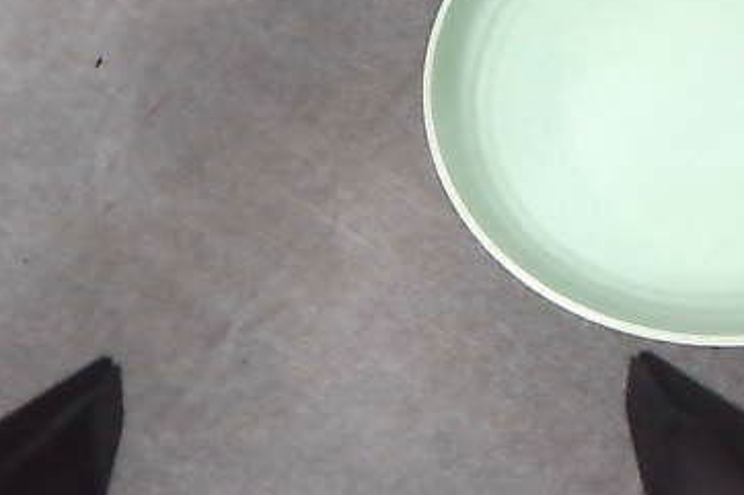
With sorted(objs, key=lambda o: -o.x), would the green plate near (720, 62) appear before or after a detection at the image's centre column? before
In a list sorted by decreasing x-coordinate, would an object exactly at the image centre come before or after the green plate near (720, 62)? after
